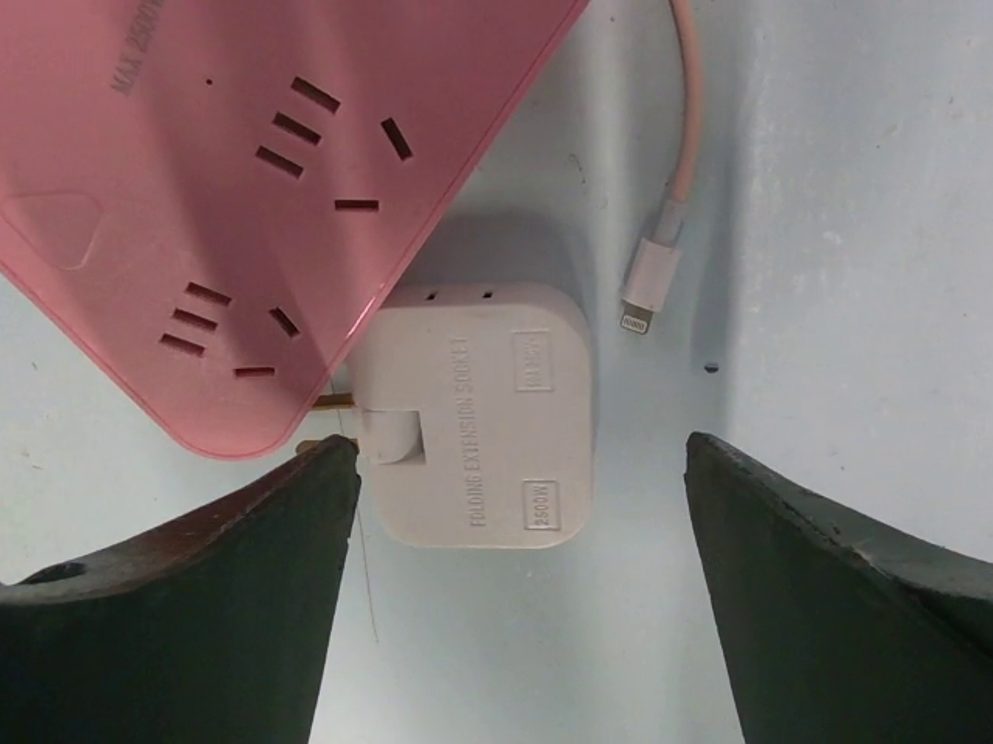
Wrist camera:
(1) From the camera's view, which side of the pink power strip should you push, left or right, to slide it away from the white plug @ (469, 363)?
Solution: right
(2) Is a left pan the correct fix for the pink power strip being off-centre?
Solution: yes
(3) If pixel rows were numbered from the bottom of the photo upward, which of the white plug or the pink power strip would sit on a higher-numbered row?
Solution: the pink power strip
